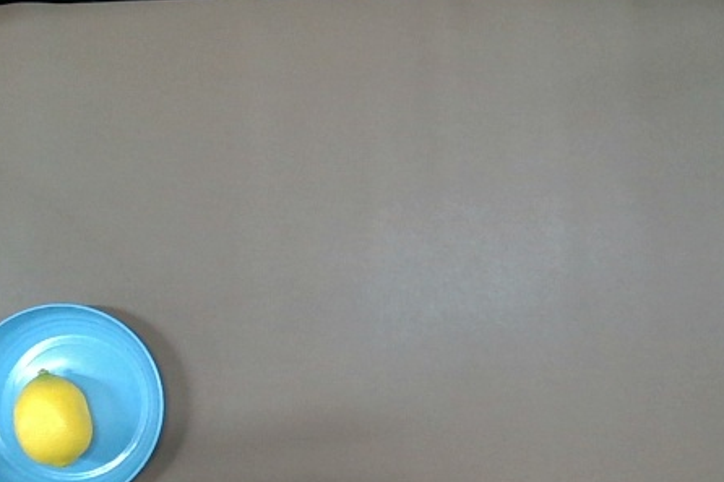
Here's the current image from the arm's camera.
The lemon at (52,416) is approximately 7.7 cm in width.
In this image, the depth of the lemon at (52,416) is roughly 56.5 cm.
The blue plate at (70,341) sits 61.9 cm from the camera.
